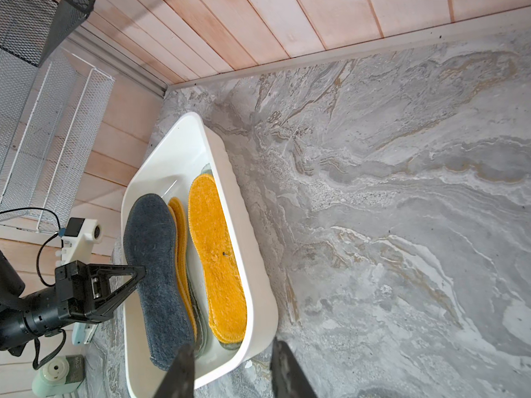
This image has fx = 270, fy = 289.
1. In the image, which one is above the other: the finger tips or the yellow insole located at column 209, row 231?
The yellow insole located at column 209, row 231
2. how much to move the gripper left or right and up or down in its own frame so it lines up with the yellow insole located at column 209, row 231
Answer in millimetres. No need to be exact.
40 millimeters left and 118 millimeters down
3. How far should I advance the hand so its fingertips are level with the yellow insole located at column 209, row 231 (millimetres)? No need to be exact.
Approximately 264 millimeters
